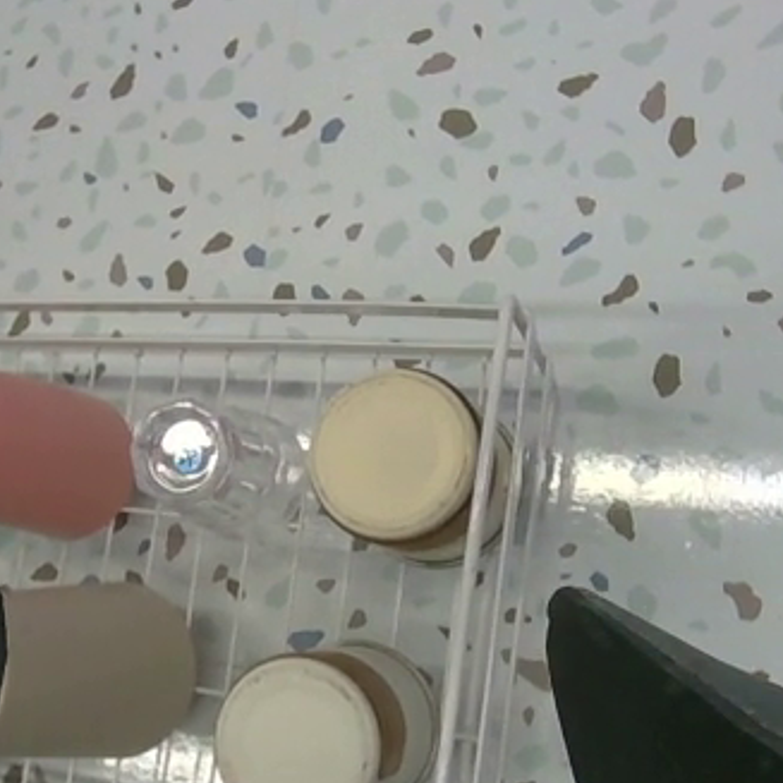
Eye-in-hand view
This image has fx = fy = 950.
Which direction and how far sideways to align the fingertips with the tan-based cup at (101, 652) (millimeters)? Roughly 76 millimeters left for the tan-based cup at (101, 652).
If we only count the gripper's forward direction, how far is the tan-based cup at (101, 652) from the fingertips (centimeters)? About 12.5 centimeters along the axis.
